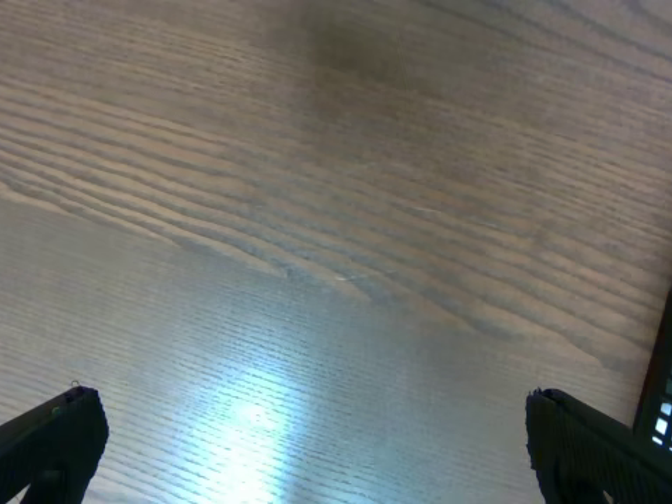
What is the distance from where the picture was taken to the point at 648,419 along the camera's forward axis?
0.31 metres

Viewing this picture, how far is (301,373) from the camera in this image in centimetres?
31.2

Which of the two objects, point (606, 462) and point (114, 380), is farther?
point (114, 380)

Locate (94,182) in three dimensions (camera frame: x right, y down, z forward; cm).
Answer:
(-16.6, -4.8, 30.3)

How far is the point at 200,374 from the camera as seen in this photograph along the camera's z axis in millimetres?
310

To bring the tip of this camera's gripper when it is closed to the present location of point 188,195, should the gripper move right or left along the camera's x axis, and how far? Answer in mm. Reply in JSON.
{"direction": "left", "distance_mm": 94}

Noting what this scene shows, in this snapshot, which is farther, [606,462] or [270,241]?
[270,241]

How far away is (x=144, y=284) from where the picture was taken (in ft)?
1.01

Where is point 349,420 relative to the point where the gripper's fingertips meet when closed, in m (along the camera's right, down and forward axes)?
(0.015, 0.082, 0.219)

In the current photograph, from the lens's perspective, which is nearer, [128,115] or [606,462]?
[606,462]

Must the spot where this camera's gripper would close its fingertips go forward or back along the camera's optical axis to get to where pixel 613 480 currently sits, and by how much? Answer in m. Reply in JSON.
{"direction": "back", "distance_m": 0.025}

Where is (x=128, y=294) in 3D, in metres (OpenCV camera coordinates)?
(-0.144, 0.030, 0.307)

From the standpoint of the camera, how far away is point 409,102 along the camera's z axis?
0.30 metres

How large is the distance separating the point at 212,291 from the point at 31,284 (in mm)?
129

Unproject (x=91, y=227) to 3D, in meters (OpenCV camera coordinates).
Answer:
(-0.169, -0.017, 0.304)

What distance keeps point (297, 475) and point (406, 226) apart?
0.619 feet

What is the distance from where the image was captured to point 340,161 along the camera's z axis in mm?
305

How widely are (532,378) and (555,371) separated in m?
0.02

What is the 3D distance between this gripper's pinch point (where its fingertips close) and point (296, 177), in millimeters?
227

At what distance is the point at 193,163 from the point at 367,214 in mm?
123

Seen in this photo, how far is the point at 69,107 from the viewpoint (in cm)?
30.0

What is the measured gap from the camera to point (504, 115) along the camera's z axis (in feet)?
1.00

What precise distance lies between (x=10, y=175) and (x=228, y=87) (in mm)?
165

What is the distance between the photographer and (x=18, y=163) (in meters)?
0.30

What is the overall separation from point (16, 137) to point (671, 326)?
0.46m
